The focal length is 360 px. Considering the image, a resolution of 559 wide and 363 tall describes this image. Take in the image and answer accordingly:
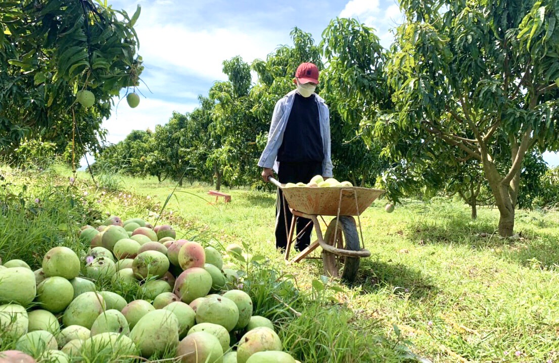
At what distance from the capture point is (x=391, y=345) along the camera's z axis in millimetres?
1819

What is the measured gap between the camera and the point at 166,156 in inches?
1227

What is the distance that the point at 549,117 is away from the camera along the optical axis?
4332 millimetres

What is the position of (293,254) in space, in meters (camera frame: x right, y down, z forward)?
(0.17, 0.89, 4.42)

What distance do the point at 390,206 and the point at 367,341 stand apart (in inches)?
190

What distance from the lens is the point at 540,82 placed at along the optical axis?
204 inches

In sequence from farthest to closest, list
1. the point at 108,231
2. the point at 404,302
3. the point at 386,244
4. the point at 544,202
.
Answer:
the point at 544,202
the point at 386,244
the point at 404,302
the point at 108,231

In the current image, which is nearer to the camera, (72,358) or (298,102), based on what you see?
(72,358)

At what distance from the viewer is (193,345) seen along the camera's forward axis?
1136mm

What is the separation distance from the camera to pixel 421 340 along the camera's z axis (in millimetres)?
2322

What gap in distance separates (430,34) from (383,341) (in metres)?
4.53

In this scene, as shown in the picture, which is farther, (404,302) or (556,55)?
(556,55)

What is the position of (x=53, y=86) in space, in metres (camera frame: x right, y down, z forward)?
(-1.73, -0.73, 2.78)

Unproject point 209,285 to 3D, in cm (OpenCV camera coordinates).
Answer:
(-30, 45, 157)

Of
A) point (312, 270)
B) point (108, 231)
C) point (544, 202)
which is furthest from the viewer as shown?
point (544, 202)

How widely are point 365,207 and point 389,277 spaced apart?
78cm

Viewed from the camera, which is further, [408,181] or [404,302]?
[408,181]

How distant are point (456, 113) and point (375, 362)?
631cm

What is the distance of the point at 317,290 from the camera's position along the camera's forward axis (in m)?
1.88

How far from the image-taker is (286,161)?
4.38 m

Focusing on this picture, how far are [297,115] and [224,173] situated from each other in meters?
10.3

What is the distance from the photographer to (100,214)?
128 inches

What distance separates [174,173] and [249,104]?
1966cm
